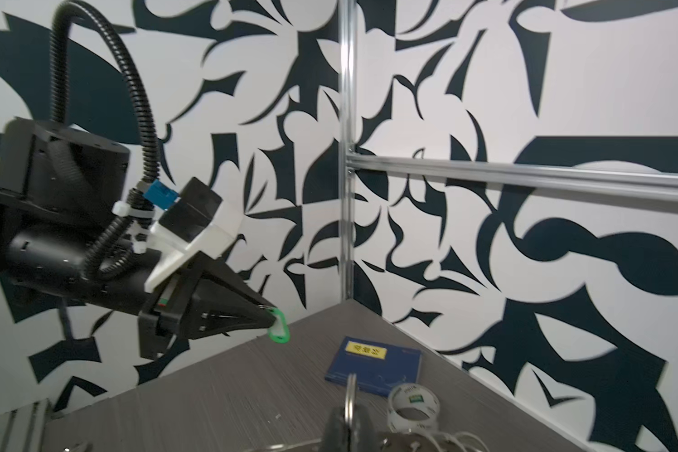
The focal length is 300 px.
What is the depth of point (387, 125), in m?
0.765
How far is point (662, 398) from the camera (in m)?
0.447
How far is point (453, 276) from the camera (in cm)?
69.7
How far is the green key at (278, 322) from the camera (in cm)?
30.9
